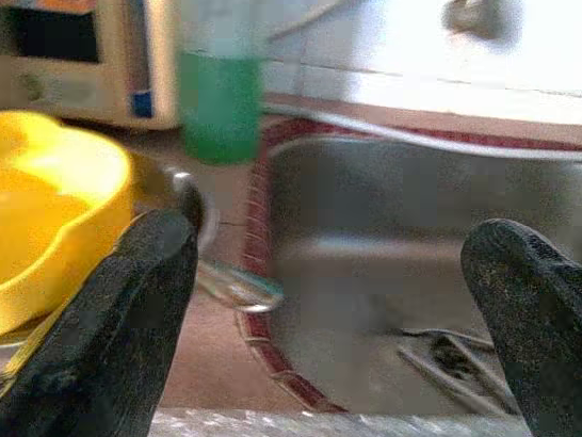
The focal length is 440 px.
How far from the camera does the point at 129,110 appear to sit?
12.55 inches

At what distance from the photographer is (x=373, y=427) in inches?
5.76

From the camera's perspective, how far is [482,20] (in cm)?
45.8

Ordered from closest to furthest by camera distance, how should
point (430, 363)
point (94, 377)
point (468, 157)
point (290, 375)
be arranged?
point (94, 377), point (290, 375), point (430, 363), point (468, 157)

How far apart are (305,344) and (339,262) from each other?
0.120 meters

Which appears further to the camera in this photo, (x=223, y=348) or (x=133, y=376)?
(x=223, y=348)

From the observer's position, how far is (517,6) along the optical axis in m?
0.454

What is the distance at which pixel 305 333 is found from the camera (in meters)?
0.407

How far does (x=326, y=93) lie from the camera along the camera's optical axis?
498mm

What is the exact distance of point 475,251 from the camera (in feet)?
0.317

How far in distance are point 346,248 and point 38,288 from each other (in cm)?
37.2

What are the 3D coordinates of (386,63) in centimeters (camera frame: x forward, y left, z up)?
(48.1, -10.9, 17.7)

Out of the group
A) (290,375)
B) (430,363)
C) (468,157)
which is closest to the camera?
(290,375)

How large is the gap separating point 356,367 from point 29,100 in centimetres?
33.8

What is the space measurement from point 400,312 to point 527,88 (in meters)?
0.313

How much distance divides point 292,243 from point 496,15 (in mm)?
335

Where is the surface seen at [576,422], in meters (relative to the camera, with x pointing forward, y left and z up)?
(0.068, -0.046, -0.033)

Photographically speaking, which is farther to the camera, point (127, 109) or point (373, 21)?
point (373, 21)

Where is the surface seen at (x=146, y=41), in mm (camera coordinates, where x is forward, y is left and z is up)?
(292, 98, 121)

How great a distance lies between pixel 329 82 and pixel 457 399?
351 mm

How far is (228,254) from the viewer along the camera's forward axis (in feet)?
0.810

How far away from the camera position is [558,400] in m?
0.071

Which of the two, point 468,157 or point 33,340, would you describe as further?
point 468,157
